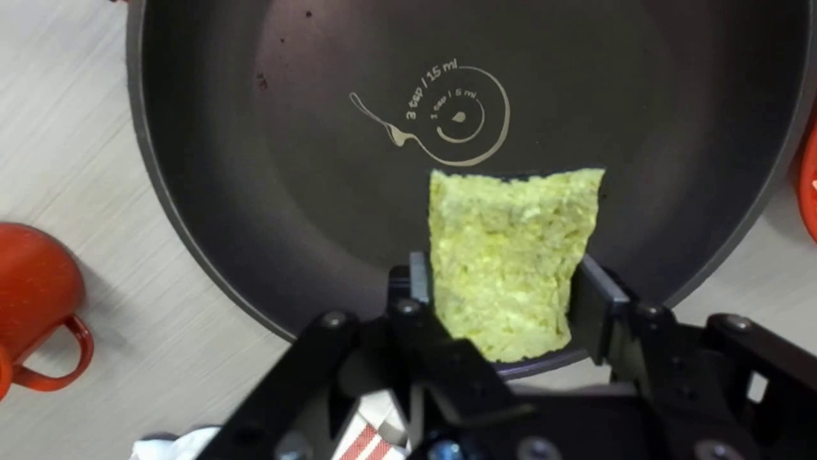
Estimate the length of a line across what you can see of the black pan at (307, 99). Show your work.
Physical size: about 30.9 cm
Opposite edges: (148, 168), (785, 168)
Apparent size = 785 - 148 = 637 px
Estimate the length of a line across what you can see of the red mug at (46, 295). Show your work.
Physical size: about 9.6 cm
Opposite edges: (46, 235), (46, 391)
Apparent size = 391 - 235 = 156 px
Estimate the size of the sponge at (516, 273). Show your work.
Physical size: about 6.0 cm
Opposite edges: (515, 180), (518, 360)
Apparent size = sqrt((518 - 515)^2 + (360 - 180)^2) = 180 px
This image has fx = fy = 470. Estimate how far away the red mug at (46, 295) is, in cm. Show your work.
Depth = focal length * physical size / apparent size = 470 * 9.6 / 156 = 28.9 cm
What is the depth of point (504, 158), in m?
0.282
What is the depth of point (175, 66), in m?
0.224
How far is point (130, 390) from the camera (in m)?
0.367
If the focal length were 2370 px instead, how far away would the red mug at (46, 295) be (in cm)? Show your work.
Depth = focal length * physical size / apparent size = 2370 * 9.6 / 156 = 145.8 cm
